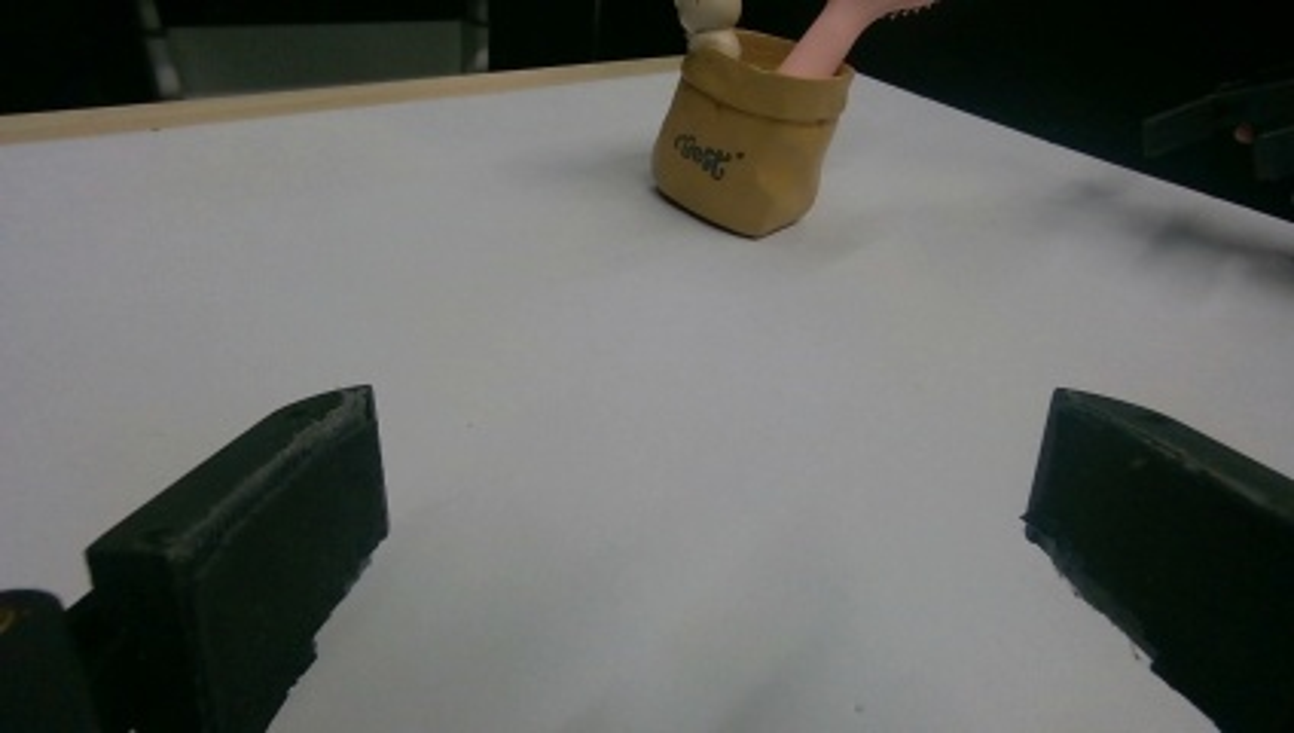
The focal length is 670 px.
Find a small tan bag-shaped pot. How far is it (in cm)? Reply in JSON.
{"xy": [749, 129], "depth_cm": 29.2}
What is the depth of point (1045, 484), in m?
0.085
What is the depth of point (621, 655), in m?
0.147
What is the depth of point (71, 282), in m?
0.215
